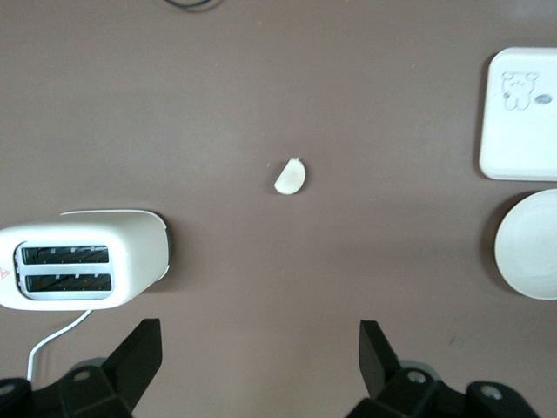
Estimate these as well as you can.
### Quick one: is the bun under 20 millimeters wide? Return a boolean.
False

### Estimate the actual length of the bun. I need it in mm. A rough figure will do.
67 millimeters

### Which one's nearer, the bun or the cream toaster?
The cream toaster

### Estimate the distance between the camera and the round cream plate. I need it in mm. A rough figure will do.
612 millimeters

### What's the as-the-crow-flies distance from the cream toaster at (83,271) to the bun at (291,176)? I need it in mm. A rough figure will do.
356 millimeters

